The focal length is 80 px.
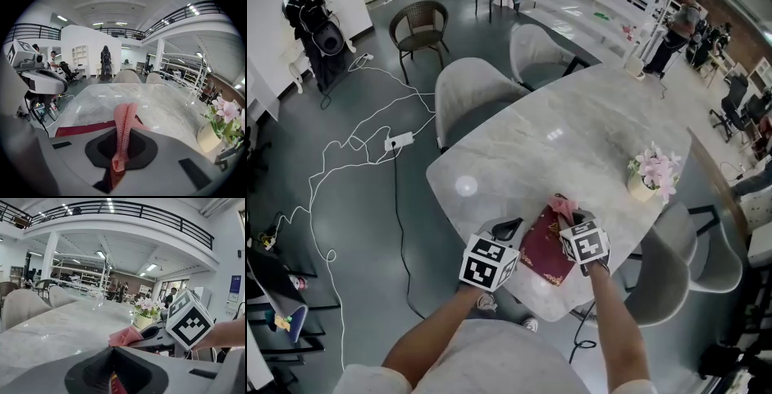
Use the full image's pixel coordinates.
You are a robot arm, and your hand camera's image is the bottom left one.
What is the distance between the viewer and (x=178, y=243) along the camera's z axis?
1.95 meters

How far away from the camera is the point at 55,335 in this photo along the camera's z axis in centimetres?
22.4

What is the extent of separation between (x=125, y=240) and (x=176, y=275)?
3107 mm

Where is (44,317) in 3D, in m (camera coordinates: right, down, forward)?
(-0.359, 0.093, 0.288)

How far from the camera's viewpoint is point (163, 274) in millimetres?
5039

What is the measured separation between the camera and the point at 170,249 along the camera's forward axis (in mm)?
2181

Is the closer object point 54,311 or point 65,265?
point 54,311

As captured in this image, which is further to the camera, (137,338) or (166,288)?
(166,288)

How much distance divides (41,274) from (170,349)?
3494 millimetres

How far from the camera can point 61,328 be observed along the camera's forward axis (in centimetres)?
27.2

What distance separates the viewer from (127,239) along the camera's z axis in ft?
9.06

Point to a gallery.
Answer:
[111, 210]

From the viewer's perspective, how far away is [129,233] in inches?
78.18

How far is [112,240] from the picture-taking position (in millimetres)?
2931

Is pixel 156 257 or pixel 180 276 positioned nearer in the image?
pixel 156 257

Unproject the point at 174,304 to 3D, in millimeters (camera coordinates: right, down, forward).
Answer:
(113, 16, 172)

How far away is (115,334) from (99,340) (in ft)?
0.38

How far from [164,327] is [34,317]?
493 mm
